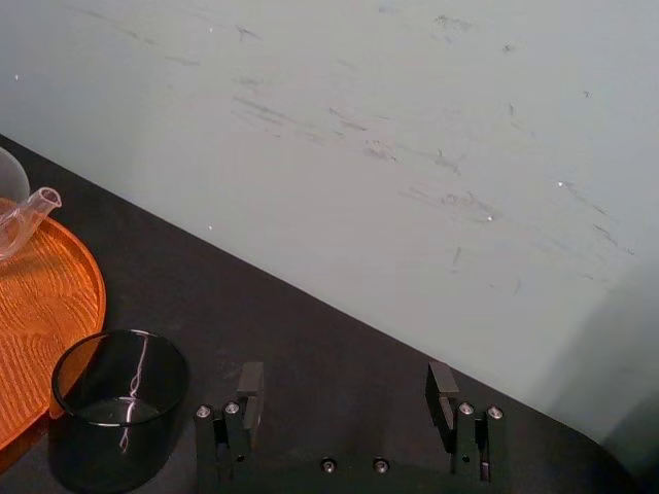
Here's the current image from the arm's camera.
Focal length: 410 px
What's the range from the camera to the round wooden tray at (x=51, y=298)? 30.7 cm
Distance from the round wooden tray at (x=51, y=298) to the spot at pixel (x=238, y=174)? 20.3 cm
What distance separates the spot at pixel (x=286, y=294) from the camera? 43.3 cm
How far apart, point to point, are the spot at pixel (x=160, y=146) and the spot at pixel (x=465, y=472)? 43.0 cm
How much more depth does the spot at pixel (x=26, y=92) have than the spot at pixel (x=465, y=472)? 33.8 cm
Say the depth of the spot at pixel (x=238, y=174). 42.6 cm
